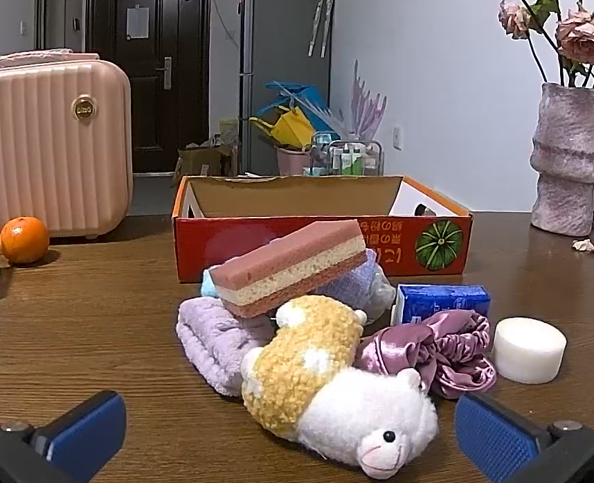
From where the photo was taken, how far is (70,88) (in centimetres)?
58.1

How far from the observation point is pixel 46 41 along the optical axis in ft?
11.578

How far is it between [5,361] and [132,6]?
15.695ft

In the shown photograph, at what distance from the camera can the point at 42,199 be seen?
614 millimetres

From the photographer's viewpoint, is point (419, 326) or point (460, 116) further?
point (460, 116)

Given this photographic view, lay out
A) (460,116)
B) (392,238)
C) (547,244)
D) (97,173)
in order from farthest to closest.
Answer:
(460,116)
(547,244)
(97,173)
(392,238)

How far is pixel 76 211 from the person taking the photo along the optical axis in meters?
0.630

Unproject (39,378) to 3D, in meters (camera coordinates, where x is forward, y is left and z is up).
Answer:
(0.349, 0.195, -0.102)

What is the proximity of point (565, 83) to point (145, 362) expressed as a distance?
73.8 centimetres

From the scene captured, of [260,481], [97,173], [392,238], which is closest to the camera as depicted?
[260,481]

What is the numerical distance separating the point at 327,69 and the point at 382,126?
1077mm

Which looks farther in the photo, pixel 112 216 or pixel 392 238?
pixel 112 216

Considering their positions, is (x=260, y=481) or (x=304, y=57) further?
(x=304, y=57)

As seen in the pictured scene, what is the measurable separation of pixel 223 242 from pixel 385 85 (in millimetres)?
1896

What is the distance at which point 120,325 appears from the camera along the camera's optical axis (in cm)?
44.0

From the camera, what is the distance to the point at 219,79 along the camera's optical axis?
4746mm

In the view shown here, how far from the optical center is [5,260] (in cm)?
57.9

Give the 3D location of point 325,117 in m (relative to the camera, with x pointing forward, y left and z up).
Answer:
(2.674, -0.147, 0.652)

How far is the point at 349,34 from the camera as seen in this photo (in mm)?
2734

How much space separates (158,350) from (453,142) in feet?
4.683

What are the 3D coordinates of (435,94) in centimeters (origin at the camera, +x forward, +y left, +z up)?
(173.3, -48.7, 52.0)

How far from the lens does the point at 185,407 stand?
33.2 centimetres

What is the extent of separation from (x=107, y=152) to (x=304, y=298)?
400 mm
